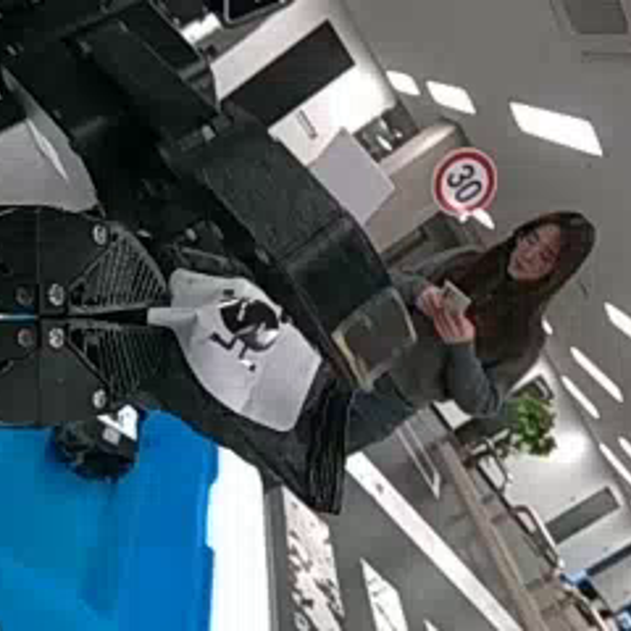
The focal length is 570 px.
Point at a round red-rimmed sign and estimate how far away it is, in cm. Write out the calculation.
Pixel: (464, 177)
Endpoints: (464, 148), (464, 216)
Size in the image = 216 - 148 = 68 px
Actual size ≈ 48.4 cm
Depth = focal length × actual size / size in the image = 570 × 48.4 / 68 = 405.7 cm
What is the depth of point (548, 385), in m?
7.69
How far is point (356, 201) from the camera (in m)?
1.51
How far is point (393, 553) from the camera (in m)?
3.76
